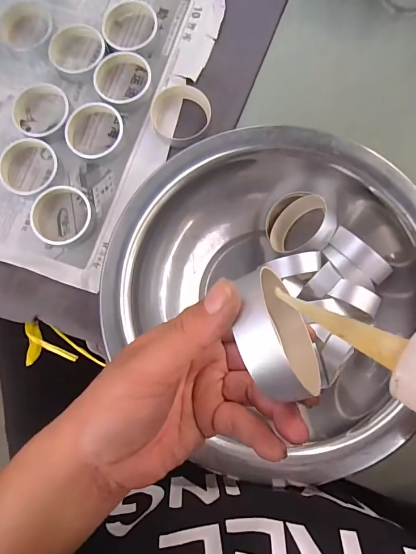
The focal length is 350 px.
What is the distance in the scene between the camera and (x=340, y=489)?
0.942ft

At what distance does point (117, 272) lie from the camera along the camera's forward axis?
318 mm

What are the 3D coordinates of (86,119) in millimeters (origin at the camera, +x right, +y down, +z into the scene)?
(-137, -178, 395)

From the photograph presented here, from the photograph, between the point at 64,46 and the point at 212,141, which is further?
the point at 64,46

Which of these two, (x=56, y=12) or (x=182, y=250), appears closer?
(x=182, y=250)

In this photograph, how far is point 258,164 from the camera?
0.341 metres

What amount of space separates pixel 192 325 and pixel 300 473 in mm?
208

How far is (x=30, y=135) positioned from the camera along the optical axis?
0.388 m

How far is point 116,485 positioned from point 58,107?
0.386 metres

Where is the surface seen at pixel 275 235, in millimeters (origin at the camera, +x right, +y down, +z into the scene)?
(71, -44, 366)

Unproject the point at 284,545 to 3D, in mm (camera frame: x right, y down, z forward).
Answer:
(48, 169, 220)

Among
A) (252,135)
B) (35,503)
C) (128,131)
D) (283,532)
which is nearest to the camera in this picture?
(35,503)

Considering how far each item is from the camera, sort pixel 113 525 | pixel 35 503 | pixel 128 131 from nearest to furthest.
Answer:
pixel 35 503, pixel 113 525, pixel 128 131

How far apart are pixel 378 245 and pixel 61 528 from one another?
0.338m

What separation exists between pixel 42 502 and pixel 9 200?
0.313 metres

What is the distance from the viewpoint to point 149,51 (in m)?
0.403

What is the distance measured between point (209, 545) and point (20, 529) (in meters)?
0.109

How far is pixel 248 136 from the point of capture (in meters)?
0.325

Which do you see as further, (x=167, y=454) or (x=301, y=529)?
(x=301, y=529)

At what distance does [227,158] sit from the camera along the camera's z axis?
32.9 cm

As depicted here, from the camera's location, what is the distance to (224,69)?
401 mm

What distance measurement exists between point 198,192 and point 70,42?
247 millimetres

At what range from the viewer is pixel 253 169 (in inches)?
13.48
